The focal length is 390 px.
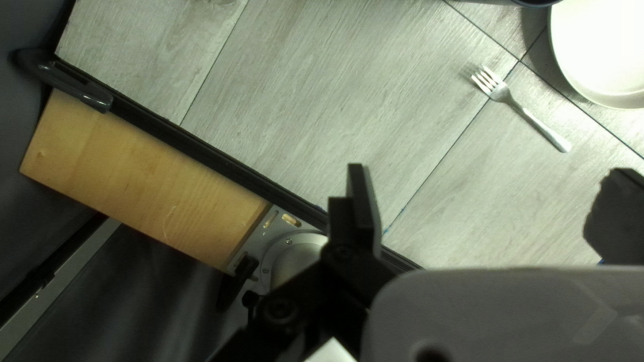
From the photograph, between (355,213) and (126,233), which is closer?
(355,213)

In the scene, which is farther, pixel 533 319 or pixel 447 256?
pixel 447 256

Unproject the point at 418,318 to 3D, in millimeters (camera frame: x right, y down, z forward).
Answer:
(18, 25, 72)

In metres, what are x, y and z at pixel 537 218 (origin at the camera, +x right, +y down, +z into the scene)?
(0.308, 0.054, 0.564)

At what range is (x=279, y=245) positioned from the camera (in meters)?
0.547

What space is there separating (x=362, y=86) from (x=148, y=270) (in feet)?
1.861

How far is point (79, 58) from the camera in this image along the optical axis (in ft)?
1.466

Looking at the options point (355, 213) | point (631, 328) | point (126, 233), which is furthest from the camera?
point (126, 233)

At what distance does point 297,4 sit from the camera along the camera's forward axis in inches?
17.55

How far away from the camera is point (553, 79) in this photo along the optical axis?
0.496 m

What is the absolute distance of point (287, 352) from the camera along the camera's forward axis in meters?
0.094

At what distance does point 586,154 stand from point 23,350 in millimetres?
792

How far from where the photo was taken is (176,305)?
2.482 ft

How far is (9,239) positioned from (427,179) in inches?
21.80

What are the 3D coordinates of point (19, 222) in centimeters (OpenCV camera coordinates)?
(-40.2, 5.5, 52.1)

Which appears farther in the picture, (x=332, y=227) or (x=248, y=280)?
(x=248, y=280)

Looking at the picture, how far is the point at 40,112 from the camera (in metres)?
0.471

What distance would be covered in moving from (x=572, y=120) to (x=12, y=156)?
0.697 metres

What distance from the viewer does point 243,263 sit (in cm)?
54.8

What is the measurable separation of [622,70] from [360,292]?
56.8cm

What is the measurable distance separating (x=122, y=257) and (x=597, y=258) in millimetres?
813

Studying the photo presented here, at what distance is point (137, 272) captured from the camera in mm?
748

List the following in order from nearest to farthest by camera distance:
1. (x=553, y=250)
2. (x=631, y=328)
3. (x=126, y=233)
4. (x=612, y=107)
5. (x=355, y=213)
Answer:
(x=631, y=328) → (x=355, y=213) → (x=612, y=107) → (x=553, y=250) → (x=126, y=233)
